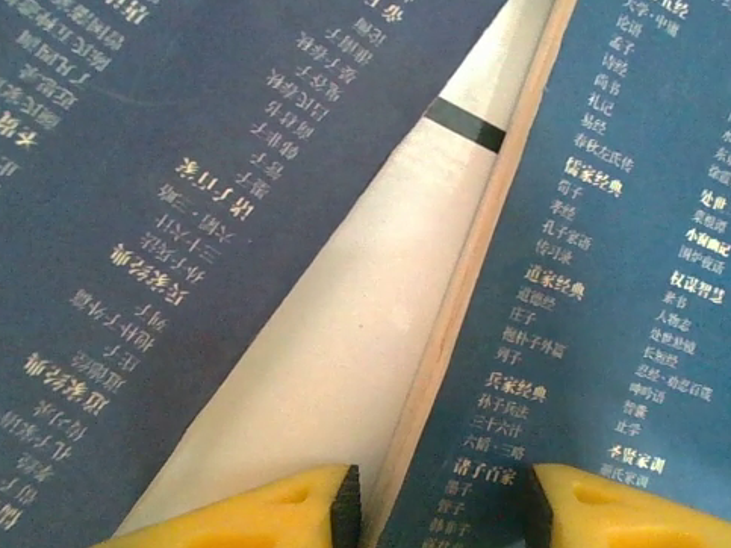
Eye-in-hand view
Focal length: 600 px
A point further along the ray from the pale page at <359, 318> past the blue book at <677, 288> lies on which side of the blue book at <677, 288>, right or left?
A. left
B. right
B
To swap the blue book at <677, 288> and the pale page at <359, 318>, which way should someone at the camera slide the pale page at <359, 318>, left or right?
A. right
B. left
A
